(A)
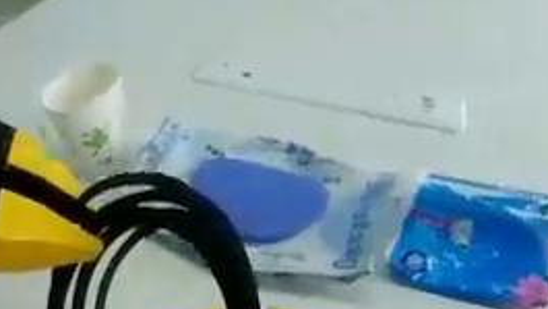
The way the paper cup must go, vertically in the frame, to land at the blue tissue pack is down.
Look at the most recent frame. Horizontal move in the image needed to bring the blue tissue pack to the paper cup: left.
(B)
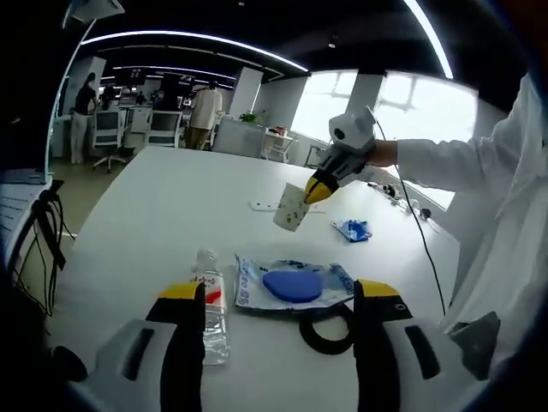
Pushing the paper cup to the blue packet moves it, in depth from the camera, farther
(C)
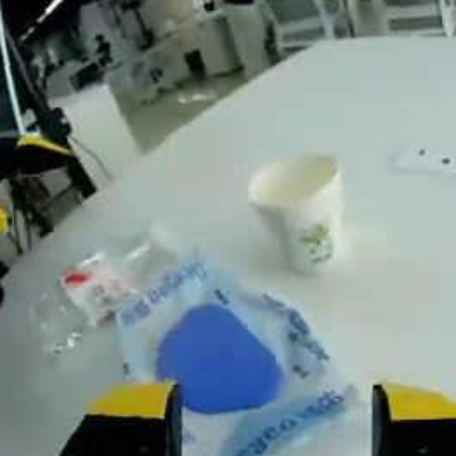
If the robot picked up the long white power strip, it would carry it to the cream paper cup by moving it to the left in the frame.
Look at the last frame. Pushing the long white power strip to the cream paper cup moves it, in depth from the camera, closer
